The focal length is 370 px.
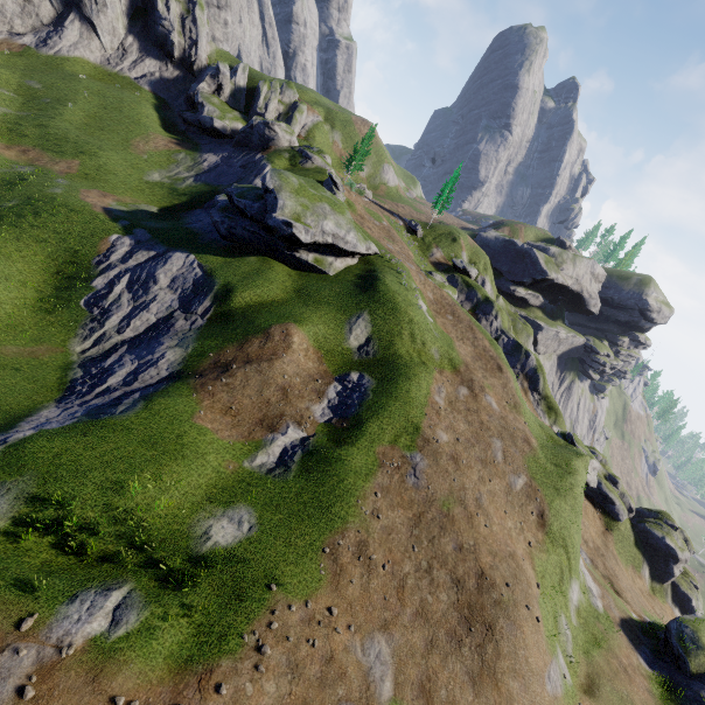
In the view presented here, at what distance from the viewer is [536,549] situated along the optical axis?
22320 millimetres

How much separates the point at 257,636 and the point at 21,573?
8.10 m

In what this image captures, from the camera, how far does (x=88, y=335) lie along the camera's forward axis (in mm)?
28472

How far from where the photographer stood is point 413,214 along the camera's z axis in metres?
66.1

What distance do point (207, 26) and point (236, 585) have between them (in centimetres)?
8153

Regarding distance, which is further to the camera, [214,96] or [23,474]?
[214,96]

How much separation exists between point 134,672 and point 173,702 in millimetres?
1420

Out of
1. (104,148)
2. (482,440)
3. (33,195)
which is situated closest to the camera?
(482,440)

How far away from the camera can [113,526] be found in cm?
1530

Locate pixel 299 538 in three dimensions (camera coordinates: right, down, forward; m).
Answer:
(-2.36, 8.39, 16.89)

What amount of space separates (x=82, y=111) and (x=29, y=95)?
5.86 meters

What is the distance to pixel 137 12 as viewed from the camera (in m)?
58.1

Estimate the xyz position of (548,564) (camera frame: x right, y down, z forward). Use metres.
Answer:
(11.74, 12.67, 22.22)

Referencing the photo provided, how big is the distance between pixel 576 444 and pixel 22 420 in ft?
130

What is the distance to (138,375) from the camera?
24724mm

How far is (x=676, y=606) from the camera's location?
1543 inches

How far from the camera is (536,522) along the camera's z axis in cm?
2362

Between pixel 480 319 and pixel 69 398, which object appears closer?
pixel 69 398

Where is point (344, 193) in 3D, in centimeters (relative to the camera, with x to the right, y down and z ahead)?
(-92, -2122, 4967)

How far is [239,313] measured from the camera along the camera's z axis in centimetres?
2967

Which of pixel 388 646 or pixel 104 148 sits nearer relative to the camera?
pixel 388 646

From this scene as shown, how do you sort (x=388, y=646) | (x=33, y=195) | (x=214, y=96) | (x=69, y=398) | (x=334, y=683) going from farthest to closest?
(x=214, y=96)
(x=33, y=195)
(x=69, y=398)
(x=388, y=646)
(x=334, y=683)

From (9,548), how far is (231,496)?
7831 mm
